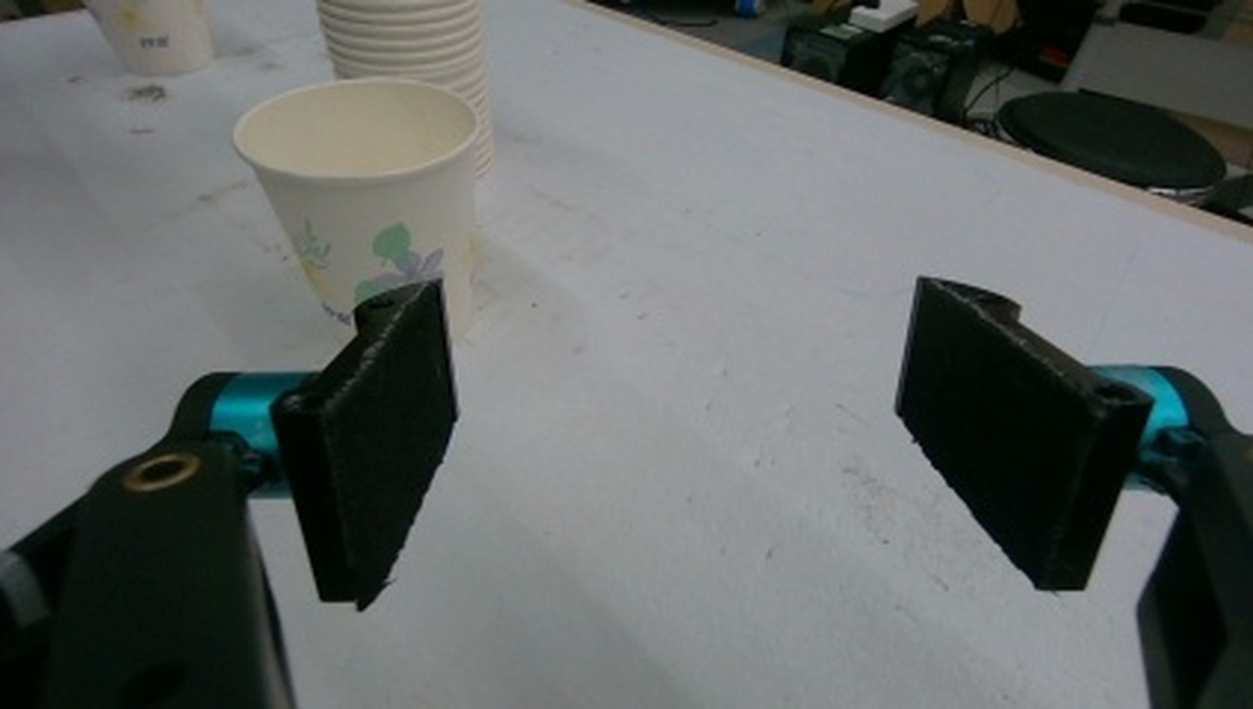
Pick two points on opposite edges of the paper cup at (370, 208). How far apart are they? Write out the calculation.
True size: about 5.9 cm
Opposite edges: (276, 208), (474, 208)
Size in the image = 474 - 276 = 198 px
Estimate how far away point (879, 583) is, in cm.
18.4
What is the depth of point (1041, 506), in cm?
7.7
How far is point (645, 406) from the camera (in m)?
0.227
